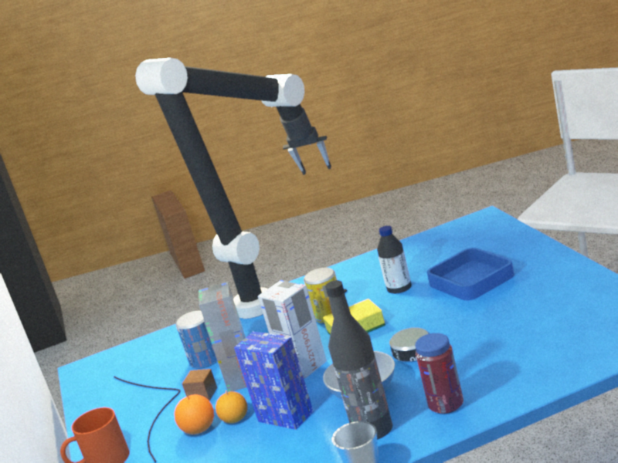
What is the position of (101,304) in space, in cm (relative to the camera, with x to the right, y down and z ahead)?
(-102.2, 36.0, 459.6)

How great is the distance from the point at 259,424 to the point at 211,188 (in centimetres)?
57.4

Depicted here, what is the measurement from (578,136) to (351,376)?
79.75 inches

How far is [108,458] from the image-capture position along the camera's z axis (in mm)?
1780

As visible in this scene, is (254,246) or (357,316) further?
(254,246)

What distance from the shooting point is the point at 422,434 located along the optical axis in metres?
1.649

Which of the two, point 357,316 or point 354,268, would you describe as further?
point 354,268

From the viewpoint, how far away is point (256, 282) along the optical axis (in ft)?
7.336

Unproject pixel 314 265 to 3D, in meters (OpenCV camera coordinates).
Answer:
(0.024, 0.162, 4.385)

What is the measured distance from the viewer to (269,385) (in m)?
1.744

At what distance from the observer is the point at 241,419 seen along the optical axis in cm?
182.5

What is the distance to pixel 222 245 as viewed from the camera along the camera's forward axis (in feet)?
7.190

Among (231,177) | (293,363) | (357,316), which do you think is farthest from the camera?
(231,177)

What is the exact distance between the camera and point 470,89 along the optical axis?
4.876 m

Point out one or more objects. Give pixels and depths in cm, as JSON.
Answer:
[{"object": "box", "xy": [274, 380], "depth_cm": 172.7}]

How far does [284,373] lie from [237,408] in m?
0.148

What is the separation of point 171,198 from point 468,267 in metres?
2.772

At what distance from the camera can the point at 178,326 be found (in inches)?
80.40
